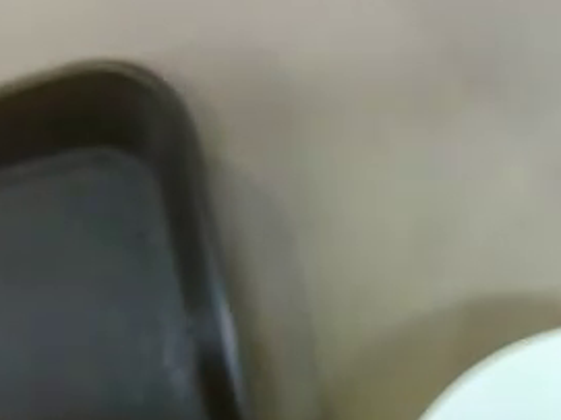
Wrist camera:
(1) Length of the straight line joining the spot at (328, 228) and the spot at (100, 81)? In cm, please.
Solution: 8
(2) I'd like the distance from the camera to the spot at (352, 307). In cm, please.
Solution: 21
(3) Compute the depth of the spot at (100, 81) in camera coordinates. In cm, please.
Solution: 20
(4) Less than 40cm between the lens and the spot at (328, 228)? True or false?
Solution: True
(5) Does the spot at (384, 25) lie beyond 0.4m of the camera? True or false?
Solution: False
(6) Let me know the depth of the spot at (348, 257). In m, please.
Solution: 0.21
